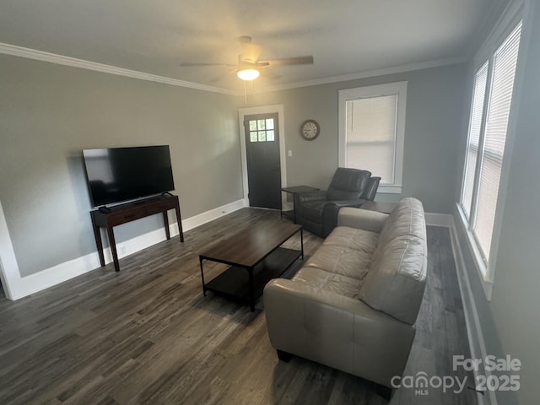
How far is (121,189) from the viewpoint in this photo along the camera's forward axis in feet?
11.3

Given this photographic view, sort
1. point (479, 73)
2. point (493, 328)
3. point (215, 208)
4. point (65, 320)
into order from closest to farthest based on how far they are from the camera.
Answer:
1. point (493, 328)
2. point (65, 320)
3. point (479, 73)
4. point (215, 208)

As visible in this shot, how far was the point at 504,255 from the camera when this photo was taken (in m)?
1.42

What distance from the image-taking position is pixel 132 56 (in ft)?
9.94

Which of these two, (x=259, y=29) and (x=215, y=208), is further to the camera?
(x=215, y=208)

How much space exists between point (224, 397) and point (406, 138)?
4.29m

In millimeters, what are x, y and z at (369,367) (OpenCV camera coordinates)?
(562, 935, 1509)

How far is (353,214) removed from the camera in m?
3.12

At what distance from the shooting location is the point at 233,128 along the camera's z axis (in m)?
5.63

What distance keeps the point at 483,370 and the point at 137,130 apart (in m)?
4.40

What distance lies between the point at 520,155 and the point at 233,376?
82.2 inches

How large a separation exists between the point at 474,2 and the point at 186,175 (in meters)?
4.15

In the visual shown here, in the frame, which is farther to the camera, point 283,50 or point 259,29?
point 283,50

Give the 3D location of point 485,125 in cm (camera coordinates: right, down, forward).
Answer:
(197, -70, 243)

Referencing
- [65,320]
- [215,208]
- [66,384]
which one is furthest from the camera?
[215,208]

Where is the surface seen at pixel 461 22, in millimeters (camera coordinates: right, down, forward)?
(1836, -1730, 2557)

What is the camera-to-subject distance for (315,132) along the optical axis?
5020 mm

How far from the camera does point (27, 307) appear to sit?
2666 mm

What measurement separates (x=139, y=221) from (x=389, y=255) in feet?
11.6

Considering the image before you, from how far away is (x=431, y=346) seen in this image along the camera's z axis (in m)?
1.94

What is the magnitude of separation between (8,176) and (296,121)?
13.8 ft

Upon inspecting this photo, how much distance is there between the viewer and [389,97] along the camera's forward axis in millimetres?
4336
